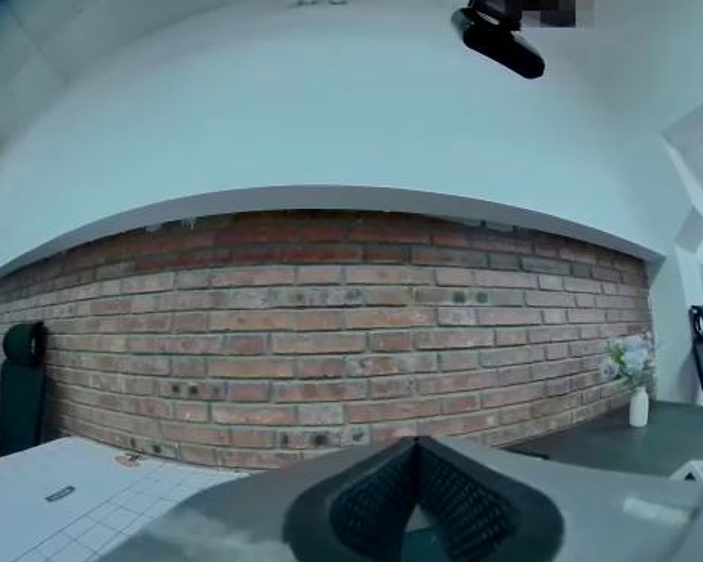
How much distance separates the camera from the point at 536,254? Answer in cm. Roughly is fine.
=> 60
How far into the scene is the point at 613,290, counting from the camera? Answer in cm. Roughly is fine.
=> 55
Along the viewing direction, how far away is the point at 369,122? Answer in cm. Roughly is fine.
=> 55
